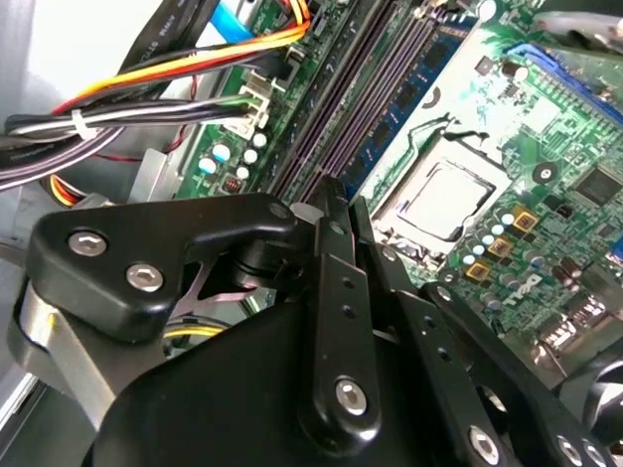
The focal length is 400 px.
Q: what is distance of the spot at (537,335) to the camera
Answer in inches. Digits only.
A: 9.9
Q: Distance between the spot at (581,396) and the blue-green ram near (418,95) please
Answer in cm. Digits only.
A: 16.7
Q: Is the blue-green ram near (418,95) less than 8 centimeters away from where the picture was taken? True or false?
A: False.
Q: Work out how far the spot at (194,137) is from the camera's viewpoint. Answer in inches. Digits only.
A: 7.4
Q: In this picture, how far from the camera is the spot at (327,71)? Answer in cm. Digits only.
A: 16.1
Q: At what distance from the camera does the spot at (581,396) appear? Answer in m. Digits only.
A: 0.194
